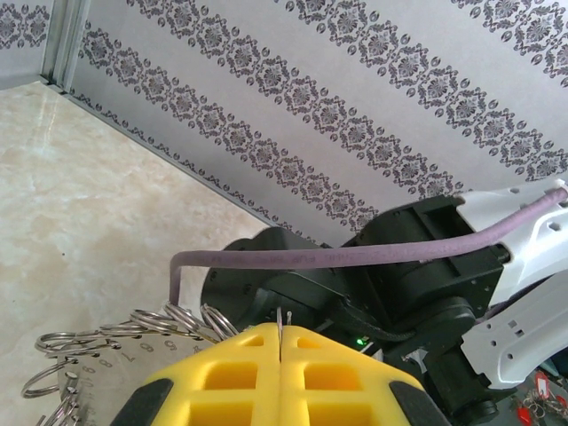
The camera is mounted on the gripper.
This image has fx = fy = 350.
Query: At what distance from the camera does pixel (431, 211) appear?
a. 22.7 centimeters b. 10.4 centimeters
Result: a
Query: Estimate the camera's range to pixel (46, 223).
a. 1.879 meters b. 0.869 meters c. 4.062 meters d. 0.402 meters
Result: d
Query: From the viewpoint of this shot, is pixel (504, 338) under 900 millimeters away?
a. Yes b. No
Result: a
